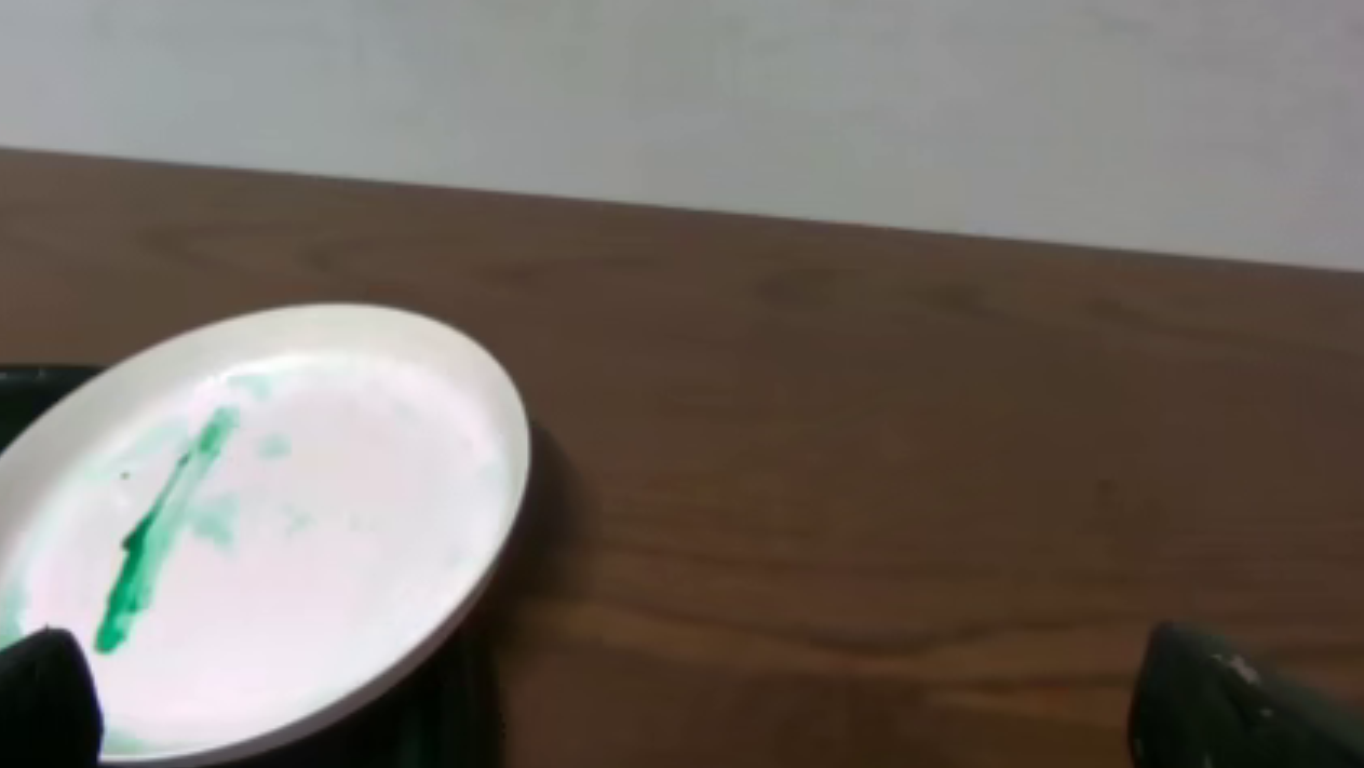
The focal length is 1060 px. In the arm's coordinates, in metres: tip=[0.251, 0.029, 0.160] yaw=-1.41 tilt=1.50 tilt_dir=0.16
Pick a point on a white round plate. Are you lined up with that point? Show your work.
White round plate: pixel (238, 516)
Where the gripper would land if it went straight down: below the picture
Gap right in the picture: about -0.116 m
Gap up in the picture: about 0.206 m
Picture right, in the arm's axes = (cos(yaw), sin(yaw)) = (cos(-1.41), sin(-1.41)) = (0.160, -0.987)
Picture up, in the arm's axes = (-sin(yaw), cos(yaw)) = (0.987, 0.160)
Move = gap right * picture right + gap up * picture up = -0.116 * (0.160, -0.987) + 0.206 * (0.987, 0.160) = (0.185, 0.147) m
Goal = tip + move = (0.251, 0.029) + (0.185, 0.147) = (0.436, 0.176) m
Distance to move = sqrt(0.185^2 + 0.147^2) = 0.236 m
Lined up (within 0.02 m)? 0.236 >= 0.02, so no
